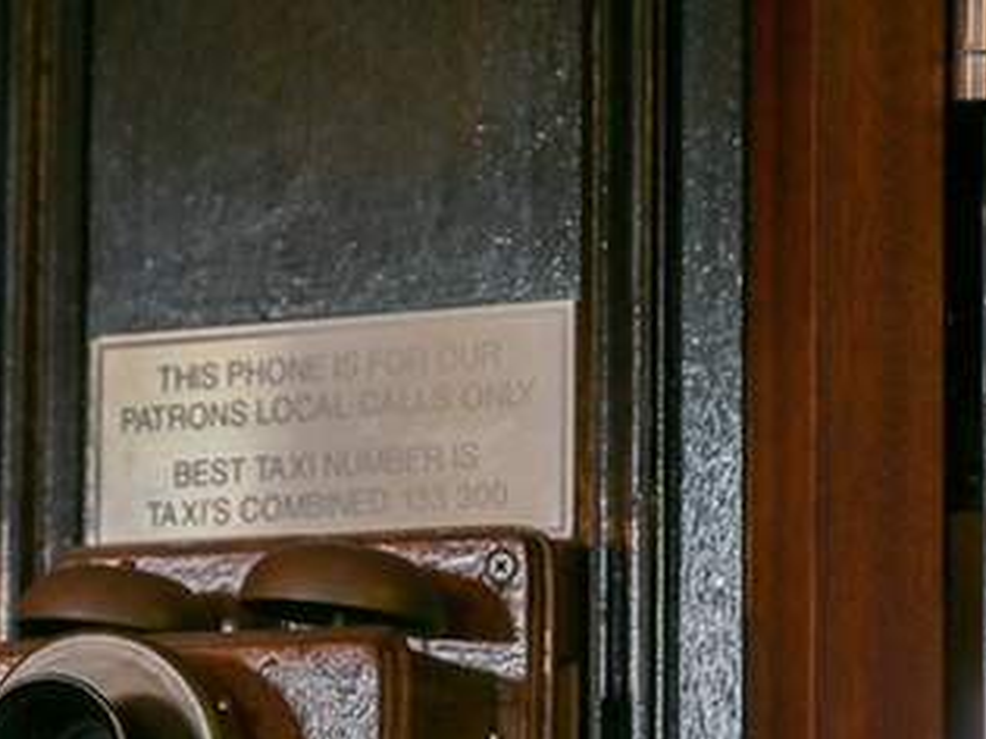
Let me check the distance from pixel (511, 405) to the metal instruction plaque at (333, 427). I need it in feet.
approx 0.2ft
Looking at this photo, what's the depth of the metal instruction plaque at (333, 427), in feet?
Around 6.3ft.
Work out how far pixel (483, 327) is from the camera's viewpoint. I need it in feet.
Maybe 6.2ft.
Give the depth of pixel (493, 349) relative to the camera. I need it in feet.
Its depth is about 6.2ft.
